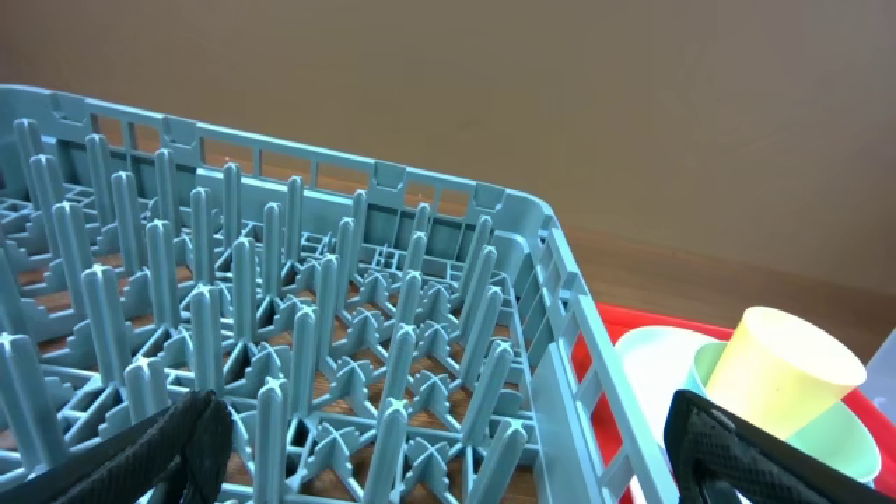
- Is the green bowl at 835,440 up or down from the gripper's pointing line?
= down
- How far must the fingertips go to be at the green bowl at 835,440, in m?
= 0.362
